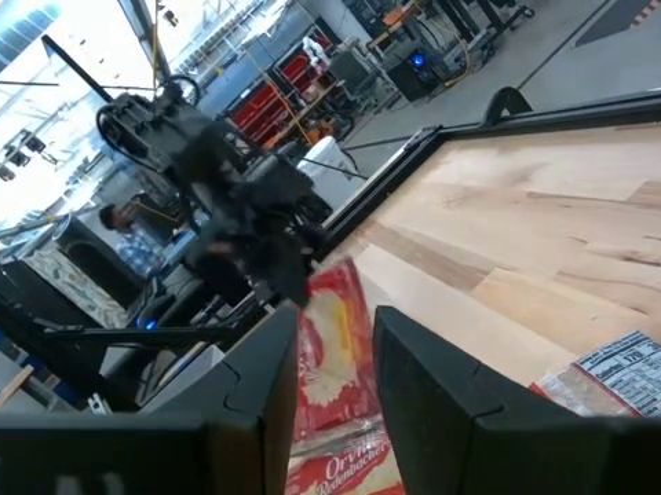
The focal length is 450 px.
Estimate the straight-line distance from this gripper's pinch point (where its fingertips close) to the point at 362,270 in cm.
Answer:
59.8

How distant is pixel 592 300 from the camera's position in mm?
345

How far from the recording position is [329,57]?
4.860 meters

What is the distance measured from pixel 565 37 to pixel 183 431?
391.3 cm

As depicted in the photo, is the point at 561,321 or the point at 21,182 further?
the point at 21,182

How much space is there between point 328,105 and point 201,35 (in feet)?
4.979

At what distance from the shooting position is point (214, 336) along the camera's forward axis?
2.855 feet

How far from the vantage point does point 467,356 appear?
0.250 feet

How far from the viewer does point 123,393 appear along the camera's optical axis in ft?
3.114

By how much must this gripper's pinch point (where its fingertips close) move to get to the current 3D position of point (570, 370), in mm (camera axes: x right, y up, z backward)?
(140, -54, -163)

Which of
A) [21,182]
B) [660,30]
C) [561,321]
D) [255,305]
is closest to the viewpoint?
[561,321]

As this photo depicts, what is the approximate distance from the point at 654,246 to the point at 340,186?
2.900m

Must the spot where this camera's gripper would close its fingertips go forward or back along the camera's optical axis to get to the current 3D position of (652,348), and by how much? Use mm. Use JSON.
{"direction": "forward", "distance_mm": 155}

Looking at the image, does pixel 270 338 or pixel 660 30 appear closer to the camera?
pixel 270 338

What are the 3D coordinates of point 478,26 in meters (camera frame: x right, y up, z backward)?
(1.376, 2.072, -4.272)

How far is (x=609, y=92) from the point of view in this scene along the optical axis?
2399 millimetres

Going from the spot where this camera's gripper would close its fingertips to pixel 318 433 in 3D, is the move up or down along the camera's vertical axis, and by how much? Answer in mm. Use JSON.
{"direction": "down", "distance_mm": 139}

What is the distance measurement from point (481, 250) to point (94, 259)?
2.422 metres

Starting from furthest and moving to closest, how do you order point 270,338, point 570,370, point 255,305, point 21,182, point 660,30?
point 21,182
point 660,30
point 255,305
point 570,370
point 270,338

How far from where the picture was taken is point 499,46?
418.4cm

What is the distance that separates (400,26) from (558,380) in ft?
15.233

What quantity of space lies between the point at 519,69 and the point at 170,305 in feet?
10.156

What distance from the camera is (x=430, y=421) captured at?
0.070 meters

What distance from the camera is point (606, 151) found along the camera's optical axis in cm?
49.2

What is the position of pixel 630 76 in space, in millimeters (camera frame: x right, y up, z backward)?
(1511, 870, -2374)

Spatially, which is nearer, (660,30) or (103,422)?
(103,422)

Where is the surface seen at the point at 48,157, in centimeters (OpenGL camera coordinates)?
(-280.9, 90.1, -416.5)
